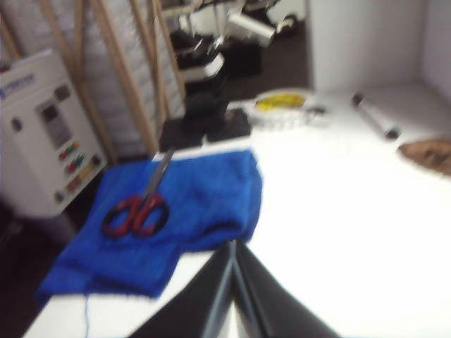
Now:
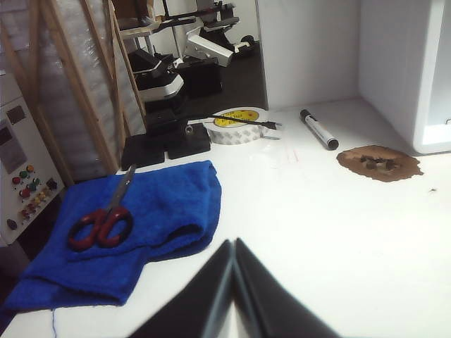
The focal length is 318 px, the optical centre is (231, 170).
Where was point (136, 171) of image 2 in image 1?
[173, 157]
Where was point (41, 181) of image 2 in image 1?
[86, 157]
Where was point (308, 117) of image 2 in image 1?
[362, 103]
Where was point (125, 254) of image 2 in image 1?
[159, 246]
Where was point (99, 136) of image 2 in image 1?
[139, 116]
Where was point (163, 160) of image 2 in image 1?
[202, 144]
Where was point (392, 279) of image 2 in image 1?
out of view
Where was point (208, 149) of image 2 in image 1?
[249, 135]
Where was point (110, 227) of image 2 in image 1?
[145, 215]
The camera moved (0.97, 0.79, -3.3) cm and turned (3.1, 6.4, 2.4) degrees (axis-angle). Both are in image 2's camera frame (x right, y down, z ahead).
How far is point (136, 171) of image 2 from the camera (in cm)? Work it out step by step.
In image 1: (173, 157)
Lens distortion: small
Without the rotation = (173, 157) rotated by (-3.1, -6.4, -2.4) degrees = (135, 177)
Disparity in y = 177 − 171 = 6 px, too small to triangulate
Estimated depth ≈ 53.2 cm
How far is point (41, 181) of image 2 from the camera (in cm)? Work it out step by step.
In image 1: (86, 157)
Lens distortion: small
Without the rotation = (86, 157) rotated by (-3.1, -6.4, -2.4) degrees = (41, 181)
Disparity in x = 41 − 41 = 0 px, too small to triangulate
Estimated depth ≈ 164.0 cm
